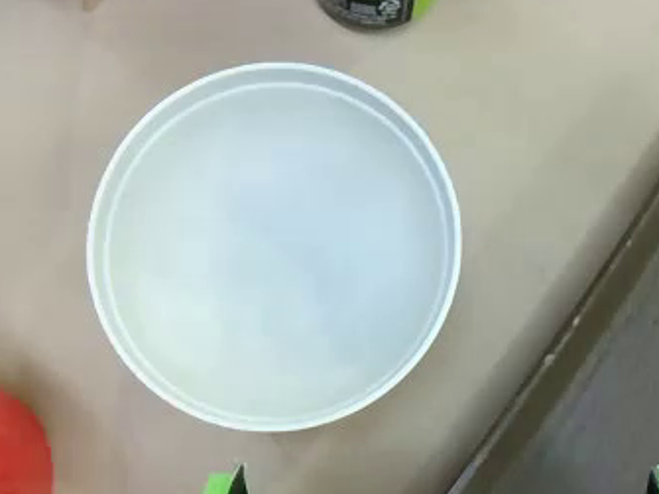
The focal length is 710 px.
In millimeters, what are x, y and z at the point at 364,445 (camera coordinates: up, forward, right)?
(-69, 243, 12)

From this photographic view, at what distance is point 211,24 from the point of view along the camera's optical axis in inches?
11.04

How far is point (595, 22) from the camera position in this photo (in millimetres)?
278

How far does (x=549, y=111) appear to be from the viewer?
0.270 m

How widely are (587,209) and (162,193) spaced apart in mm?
157

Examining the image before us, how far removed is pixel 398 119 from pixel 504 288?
0.260 feet

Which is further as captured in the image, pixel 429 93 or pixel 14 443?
pixel 429 93

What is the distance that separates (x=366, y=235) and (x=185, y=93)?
82mm

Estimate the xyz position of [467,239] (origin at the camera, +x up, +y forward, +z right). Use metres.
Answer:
(0.003, 0.258, 0.050)

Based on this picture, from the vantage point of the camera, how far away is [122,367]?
25.1cm

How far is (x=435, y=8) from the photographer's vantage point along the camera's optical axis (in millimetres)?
280

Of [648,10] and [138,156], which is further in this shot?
[648,10]

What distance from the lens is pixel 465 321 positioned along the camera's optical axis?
9.94 inches

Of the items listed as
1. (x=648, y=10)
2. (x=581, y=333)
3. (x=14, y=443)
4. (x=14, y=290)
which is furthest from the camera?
(x=648, y=10)

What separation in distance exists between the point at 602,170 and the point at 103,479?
22.3cm

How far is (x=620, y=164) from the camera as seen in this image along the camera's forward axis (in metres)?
0.264

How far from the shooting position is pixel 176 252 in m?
0.253

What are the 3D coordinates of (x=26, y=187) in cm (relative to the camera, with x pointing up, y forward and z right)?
(2.4, 26.7, -12.1)

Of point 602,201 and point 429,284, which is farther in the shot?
point 602,201

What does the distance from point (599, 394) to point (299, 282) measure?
0.116 metres

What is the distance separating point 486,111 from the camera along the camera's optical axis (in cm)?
27.0

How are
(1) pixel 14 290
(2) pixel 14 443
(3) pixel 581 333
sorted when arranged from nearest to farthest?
(2) pixel 14 443, (3) pixel 581 333, (1) pixel 14 290

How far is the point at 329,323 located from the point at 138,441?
8.2 centimetres
